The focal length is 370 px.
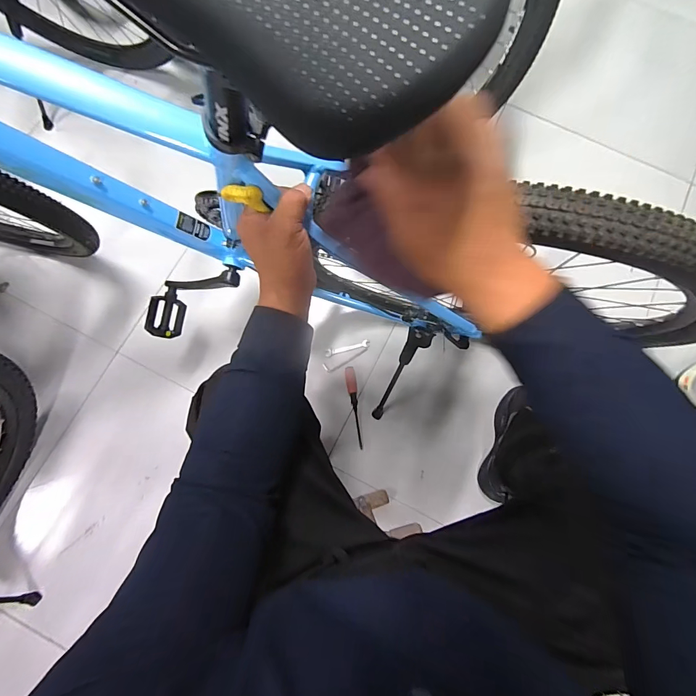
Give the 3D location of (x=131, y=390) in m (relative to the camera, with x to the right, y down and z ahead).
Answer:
(-0.541, 0.106, 0.934)

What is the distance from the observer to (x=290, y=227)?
14.10 inches

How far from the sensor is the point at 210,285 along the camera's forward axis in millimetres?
708

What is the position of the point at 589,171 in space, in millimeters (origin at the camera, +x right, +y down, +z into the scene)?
(697, -510, 1078)

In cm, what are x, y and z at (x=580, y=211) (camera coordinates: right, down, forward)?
(19.7, -11.6, 31.6)

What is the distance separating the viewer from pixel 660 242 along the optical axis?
1.052 ft

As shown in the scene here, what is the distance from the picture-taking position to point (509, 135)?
1.102 meters

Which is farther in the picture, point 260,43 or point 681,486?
point 681,486

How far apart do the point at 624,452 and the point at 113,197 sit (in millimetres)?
647

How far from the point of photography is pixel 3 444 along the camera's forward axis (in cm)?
80.9

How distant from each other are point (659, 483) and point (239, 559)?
0.324 metres

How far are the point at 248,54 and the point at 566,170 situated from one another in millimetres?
1220

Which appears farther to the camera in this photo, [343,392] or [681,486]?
[343,392]

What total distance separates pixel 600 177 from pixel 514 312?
3.710 ft

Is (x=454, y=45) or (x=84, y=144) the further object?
(x=84, y=144)

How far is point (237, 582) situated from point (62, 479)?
0.841 m

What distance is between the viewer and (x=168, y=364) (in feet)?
3.144

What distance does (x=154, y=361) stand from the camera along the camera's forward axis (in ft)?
3.092

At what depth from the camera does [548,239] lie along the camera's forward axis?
0.332m

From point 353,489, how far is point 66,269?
3.067 feet

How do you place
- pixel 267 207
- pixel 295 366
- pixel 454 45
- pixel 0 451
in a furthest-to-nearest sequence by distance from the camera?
pixel 0 451
pixel 295 366
pixel 267 207
pixel 454 45

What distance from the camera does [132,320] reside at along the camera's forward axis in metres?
0.970

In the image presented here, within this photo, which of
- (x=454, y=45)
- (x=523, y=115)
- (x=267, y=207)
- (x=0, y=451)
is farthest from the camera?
(x=523, y=115)
